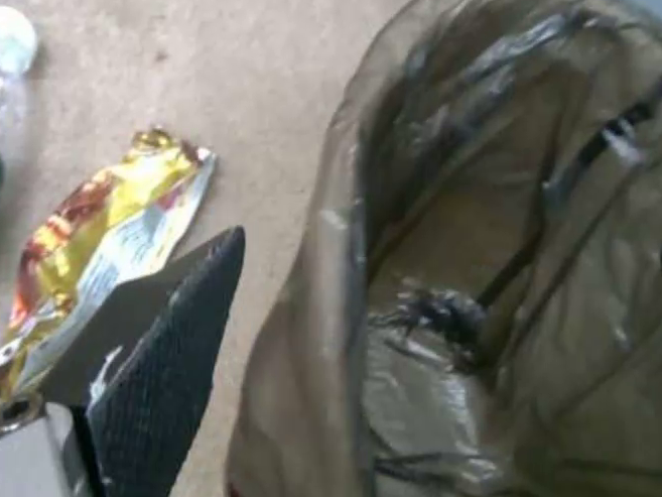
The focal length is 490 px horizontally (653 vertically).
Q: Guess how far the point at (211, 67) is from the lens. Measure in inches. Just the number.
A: 17.4
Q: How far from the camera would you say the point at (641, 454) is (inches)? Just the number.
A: 10.7
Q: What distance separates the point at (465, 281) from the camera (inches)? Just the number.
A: 13.7
